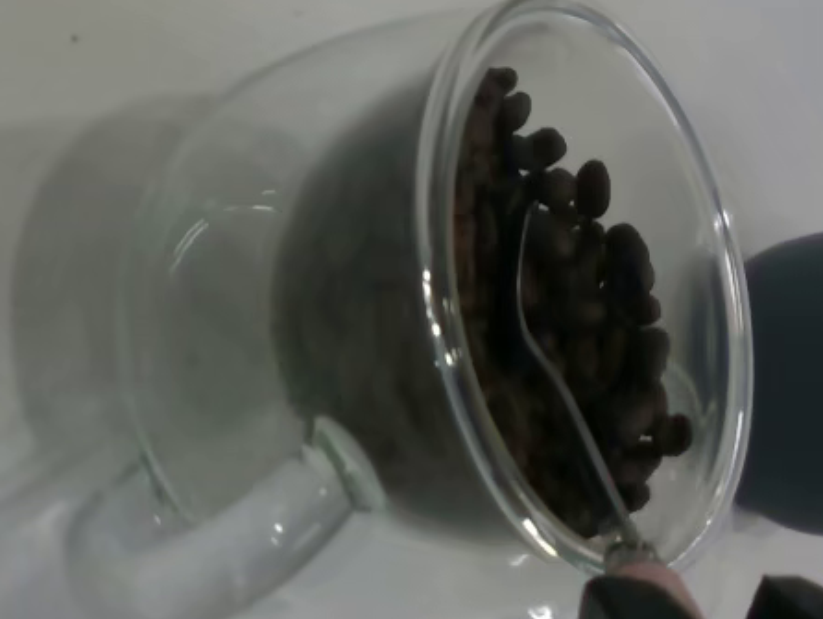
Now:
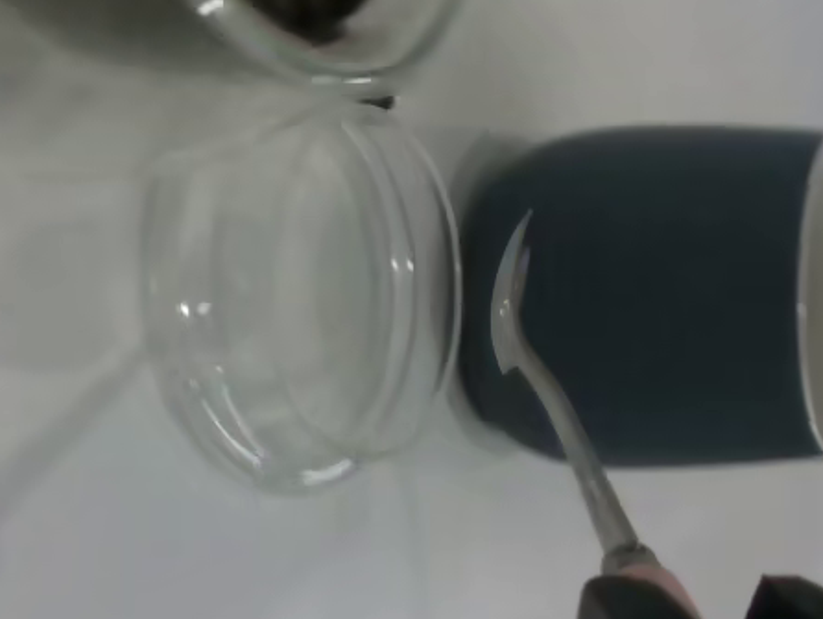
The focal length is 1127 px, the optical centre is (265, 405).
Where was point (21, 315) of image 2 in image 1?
out of view
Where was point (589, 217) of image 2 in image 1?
[813, 359]
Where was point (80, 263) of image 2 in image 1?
[427, 585]
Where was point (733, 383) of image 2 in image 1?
out of view
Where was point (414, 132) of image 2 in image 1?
hidden
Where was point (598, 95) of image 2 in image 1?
[764, 171]
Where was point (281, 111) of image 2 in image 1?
hidden
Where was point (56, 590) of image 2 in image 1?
out of view
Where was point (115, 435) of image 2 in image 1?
out of view
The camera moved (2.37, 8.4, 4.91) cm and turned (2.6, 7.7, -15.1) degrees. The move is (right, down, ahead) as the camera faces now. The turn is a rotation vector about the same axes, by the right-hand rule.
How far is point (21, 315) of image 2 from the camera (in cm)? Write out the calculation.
In image 1: out of view, so can't triangulate
Depth by eye ≈ 20.2 cm
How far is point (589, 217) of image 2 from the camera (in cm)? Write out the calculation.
In image 1: (813, 359)
Lens distortion: small
With the camera's turn undone = (813, 359) rotated by (-2.6, -7.7, 15.1) degrees = (626, 528)
Parallax in y = 528 - 217 = 311 px
Pixels from centre = 528 - 405 = 123 px
Depth = (focal length · move down - pixels from centre · move ahead) / parallax = (1127 · 8.4 - 123 · 4.91) / 311 = (9466.8 - 603.93) / 311 = 8862.87 / 311 = 28.5 cm
